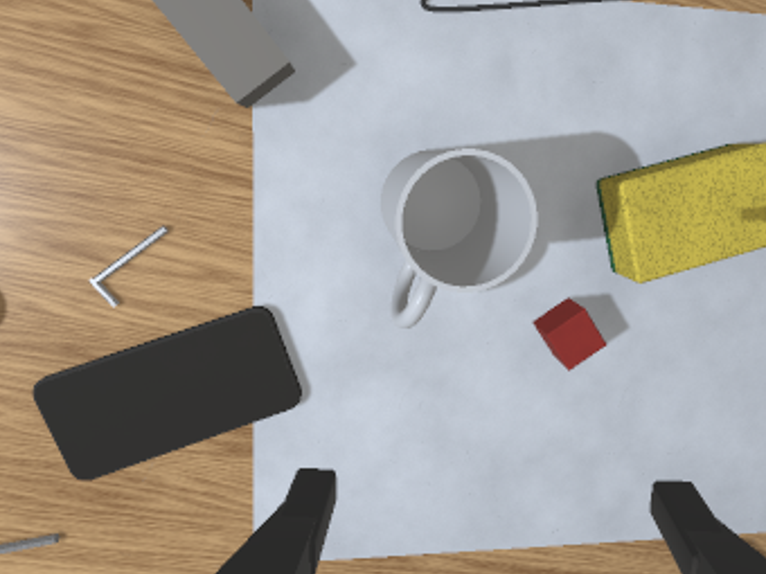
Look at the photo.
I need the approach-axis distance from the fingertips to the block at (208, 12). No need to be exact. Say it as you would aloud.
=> twenty-three centimetres
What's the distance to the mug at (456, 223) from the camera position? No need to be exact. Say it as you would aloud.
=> thirty-eight centimetres
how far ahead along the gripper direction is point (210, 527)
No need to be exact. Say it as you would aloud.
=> twenty-four centimetres
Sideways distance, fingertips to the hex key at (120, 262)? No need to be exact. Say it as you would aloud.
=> twenty-one centimetres to the left
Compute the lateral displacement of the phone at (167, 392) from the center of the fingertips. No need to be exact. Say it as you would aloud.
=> nineteen centimetres to the left
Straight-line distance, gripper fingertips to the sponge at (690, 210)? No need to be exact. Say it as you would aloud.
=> thirty-one centimetres
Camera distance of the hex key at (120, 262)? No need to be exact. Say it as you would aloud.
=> thirty-five centimetres
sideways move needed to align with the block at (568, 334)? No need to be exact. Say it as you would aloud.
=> seven centimetres to the right
